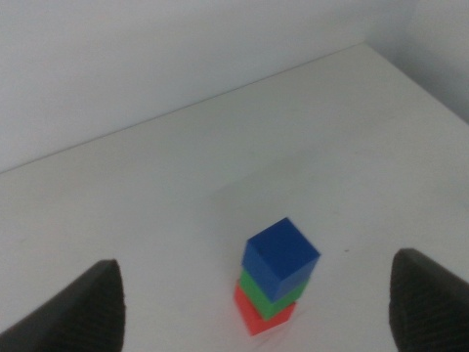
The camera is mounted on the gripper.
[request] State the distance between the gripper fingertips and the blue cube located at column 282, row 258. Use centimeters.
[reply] 28.5 cm, roughly.
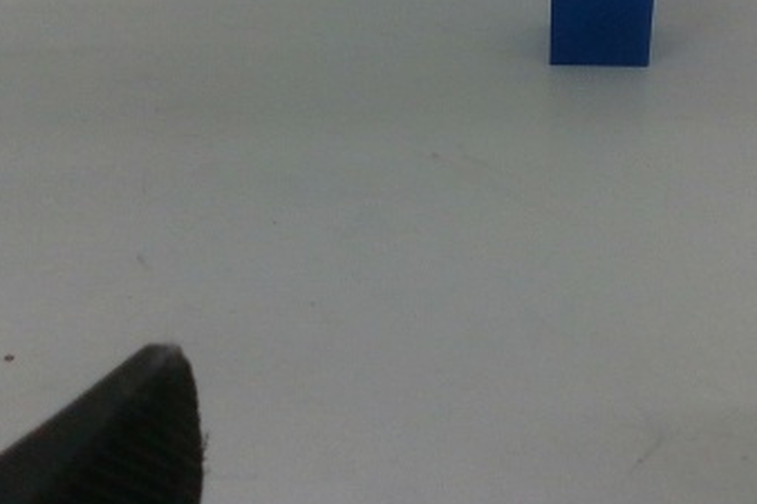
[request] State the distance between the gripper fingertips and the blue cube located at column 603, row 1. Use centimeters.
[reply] 39.9 cm, roughly.
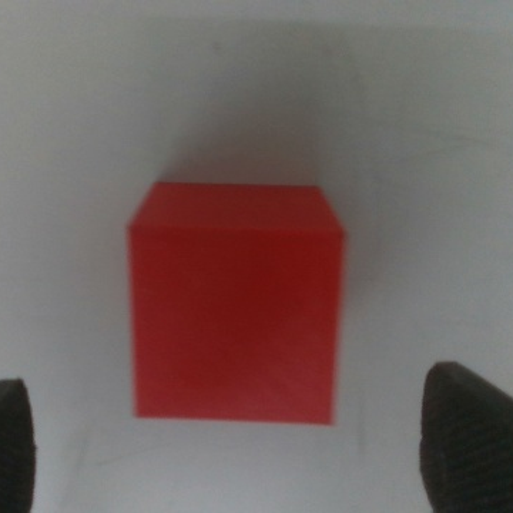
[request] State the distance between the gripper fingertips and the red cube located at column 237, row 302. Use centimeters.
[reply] 3.0 cm, roughly.
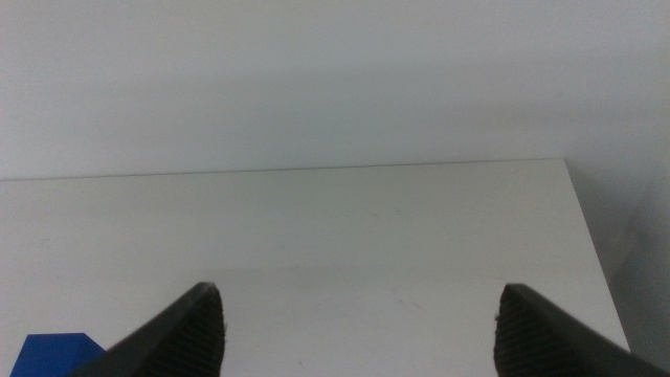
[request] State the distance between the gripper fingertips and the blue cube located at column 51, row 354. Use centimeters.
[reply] 37.3 cm, roughly.
